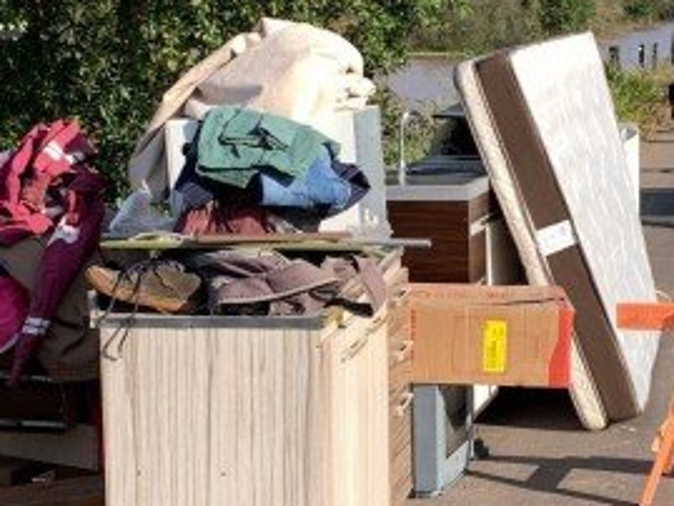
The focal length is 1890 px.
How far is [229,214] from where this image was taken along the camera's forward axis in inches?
239

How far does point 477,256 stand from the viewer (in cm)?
786

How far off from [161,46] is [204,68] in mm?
4323

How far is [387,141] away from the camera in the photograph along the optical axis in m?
17.9

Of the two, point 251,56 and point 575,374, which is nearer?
point 251,56

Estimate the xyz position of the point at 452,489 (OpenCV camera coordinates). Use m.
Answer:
(0.46, 0.95, 7.51)

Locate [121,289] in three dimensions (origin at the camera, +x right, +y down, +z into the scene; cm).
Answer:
(-63, 11, 556)

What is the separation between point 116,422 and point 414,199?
8.32ft

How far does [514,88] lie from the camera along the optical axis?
309 inches

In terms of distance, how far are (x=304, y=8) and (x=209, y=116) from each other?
5348mm

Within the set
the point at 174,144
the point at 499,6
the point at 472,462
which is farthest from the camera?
the point at 499,6

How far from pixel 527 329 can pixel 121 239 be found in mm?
1721

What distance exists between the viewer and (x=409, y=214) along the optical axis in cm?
779

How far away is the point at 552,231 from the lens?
7.94 m

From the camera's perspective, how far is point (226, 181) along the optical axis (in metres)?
5.96

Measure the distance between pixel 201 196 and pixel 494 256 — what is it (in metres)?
2.26

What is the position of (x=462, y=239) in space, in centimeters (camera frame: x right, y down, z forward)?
(51, -6, 771)

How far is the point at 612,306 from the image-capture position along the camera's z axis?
26.8 ft

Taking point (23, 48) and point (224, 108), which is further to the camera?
point (23, 48)

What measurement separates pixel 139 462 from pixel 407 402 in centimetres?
148

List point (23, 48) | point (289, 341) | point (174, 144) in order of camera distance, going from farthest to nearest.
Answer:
point (23, 48) → point (174, 144) → point (289, 341)

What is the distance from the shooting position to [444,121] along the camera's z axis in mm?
9303

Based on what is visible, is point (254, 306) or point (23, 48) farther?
point (23, 48)
